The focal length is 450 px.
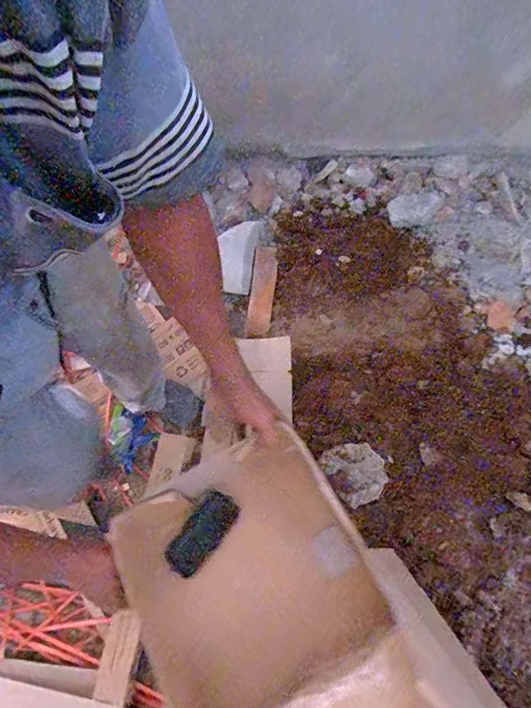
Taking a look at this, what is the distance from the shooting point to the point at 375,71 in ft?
3.28

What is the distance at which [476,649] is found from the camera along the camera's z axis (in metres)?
0.87

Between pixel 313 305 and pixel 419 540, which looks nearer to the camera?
pixel 419 540

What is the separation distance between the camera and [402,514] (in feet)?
3.09

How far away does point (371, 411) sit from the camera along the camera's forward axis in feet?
3.41

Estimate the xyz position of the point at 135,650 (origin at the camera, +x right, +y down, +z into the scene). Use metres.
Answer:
(-0.274, 0.624, 0.938)

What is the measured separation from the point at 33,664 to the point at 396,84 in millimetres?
1506

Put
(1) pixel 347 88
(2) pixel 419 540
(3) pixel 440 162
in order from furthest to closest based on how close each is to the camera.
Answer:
1. (3) pixel 440 162
2. (1) pixel 347 88
3. (2) pixel 419 540

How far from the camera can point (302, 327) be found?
1.19 meters

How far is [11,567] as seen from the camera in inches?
39.46

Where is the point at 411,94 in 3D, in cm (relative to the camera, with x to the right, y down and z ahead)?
(33.5, -59.8, 102.7)

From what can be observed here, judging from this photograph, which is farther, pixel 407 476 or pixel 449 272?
pixel 449 272

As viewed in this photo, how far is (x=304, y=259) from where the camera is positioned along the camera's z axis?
3.950 feet

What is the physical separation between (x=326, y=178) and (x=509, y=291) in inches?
23.42

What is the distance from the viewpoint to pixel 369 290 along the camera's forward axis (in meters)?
1.23

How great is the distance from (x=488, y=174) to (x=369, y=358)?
23.44 inches

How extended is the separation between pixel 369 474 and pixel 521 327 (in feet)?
2.04

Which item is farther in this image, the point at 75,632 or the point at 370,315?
the point at 370,315

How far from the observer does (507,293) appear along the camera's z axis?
1.22 metres

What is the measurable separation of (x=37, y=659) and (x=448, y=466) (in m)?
0.98

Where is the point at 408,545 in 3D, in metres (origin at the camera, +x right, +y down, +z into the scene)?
(0.298, 0.399, 0.930)

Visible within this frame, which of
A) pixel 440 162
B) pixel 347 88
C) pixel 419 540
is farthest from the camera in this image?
pixel 440 162

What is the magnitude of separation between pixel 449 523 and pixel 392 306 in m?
0.57
